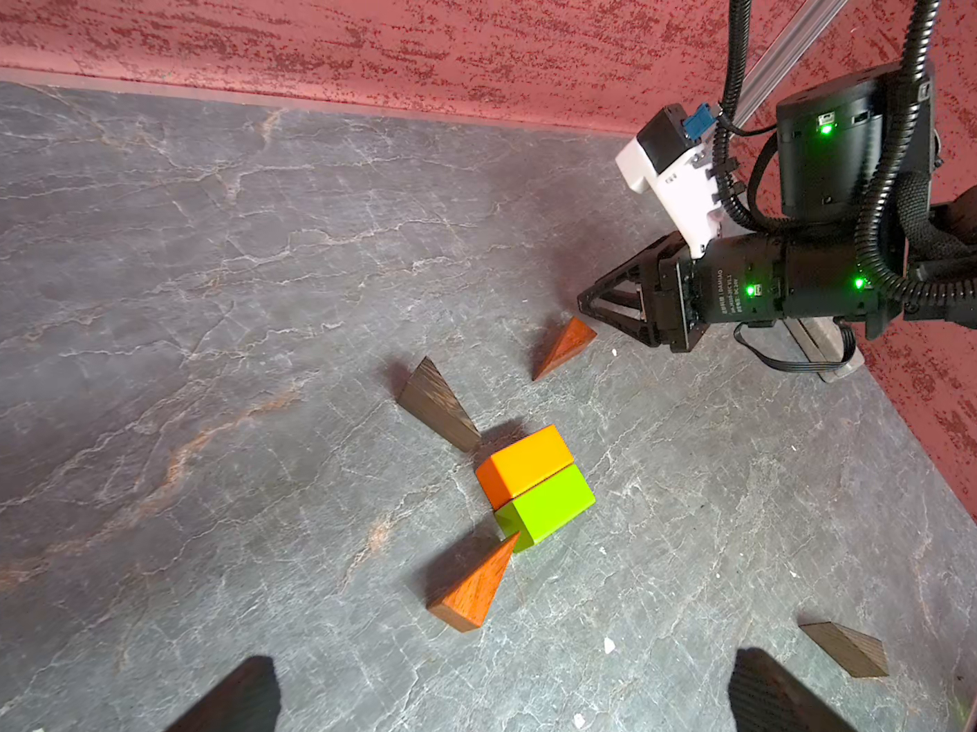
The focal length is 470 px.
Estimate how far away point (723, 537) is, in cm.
40.4
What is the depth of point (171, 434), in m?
0.257
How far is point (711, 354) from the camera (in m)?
0.515
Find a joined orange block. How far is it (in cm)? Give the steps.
Location: (540, 456)
Opposite edges: (483, 489), (563, 440)
Apparent span = √((563 − 483)² + (489 − 440)²) = 94 px
Real span ≈ 6.5 cm
Distance = focal length × real span ÷ apparent span = 470 × 6.5 ÷ 94 = 32.5 cm
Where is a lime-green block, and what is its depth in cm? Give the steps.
Location: (559, 499)
Opposite edges: (505, 533), (587, 483)
Apparent span = √((587 − 505)² + (533 − 483)²) = 96 px
Real span ≈ 6.5 cm
Distance = focal length × real span ÷ apparent span = 470 × 6.5 ÷ 96 = 31.8 cm
